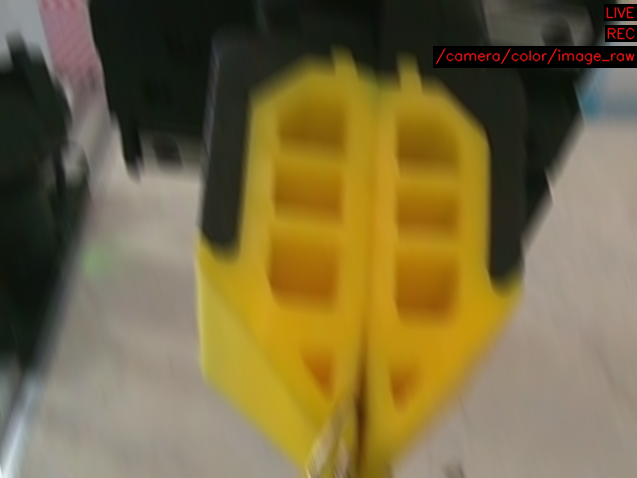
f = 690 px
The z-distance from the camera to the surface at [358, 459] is 9.8 centimetres.
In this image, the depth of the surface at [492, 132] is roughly 11.5 centimetres.
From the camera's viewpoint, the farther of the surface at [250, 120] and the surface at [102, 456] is the surface at [102, 456].
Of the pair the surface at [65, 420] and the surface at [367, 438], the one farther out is the surface at [65, 420].
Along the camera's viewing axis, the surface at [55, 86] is 45.1 centimetres out.
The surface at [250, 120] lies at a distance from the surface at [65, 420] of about 33.8 centimetres.
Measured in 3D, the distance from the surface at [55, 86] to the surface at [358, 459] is 40.9 centimetres.
